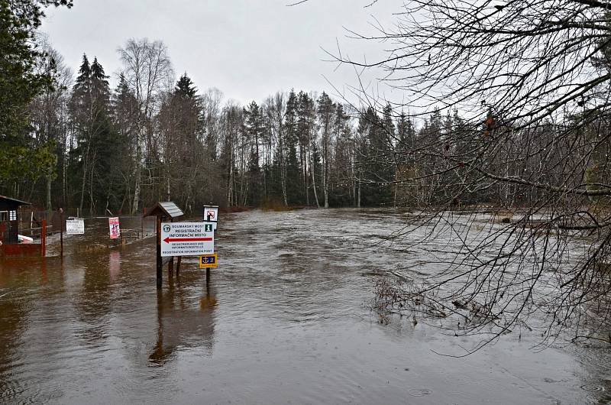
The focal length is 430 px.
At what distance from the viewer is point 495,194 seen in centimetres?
360

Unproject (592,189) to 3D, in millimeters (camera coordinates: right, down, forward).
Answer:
(2599, -114, 3887)

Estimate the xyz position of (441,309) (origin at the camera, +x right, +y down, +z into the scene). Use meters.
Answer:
(2.68, 2.09, 8.42)

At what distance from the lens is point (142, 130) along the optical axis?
130ft

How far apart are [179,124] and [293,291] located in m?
32.1

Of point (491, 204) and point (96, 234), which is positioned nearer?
point (491, 204)

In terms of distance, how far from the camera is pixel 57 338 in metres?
6.66

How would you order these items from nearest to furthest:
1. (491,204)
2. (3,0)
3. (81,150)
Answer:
(491,204) < (3,0) < (81,150)

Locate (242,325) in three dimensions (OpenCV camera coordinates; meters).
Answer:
(-1.09, 2.13, 7.41)

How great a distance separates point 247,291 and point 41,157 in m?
7.81

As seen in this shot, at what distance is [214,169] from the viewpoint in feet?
150

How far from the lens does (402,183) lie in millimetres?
3742

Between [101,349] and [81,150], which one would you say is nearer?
[101,349]

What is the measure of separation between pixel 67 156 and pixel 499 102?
46183mm

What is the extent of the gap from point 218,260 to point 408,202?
37.7 feet

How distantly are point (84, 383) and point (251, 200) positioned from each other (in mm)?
54951

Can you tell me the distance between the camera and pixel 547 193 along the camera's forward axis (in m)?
3.19

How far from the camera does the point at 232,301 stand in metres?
9.11

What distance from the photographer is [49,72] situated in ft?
44.2

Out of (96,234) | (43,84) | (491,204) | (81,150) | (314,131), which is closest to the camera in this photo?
(491,204)

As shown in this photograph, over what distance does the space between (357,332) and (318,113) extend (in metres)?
51.1

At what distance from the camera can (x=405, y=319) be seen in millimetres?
7910
